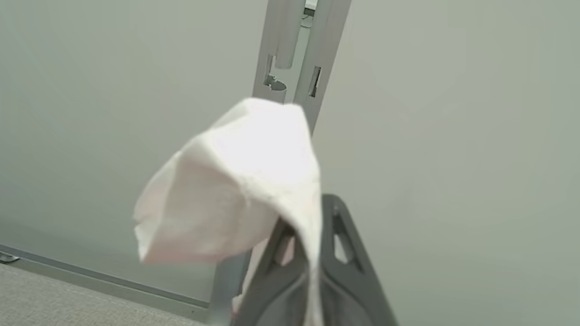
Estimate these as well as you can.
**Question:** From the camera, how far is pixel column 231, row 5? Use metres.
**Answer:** About 0.458 m.

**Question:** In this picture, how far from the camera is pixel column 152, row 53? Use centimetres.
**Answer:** About 49.5 cm.

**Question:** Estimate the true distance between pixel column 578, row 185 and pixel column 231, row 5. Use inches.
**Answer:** About 17.4 in.

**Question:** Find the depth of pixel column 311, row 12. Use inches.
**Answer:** About 17.8 in.

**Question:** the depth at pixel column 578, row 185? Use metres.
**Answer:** About 0.494 m.

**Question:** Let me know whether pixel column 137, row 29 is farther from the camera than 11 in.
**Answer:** Yes.

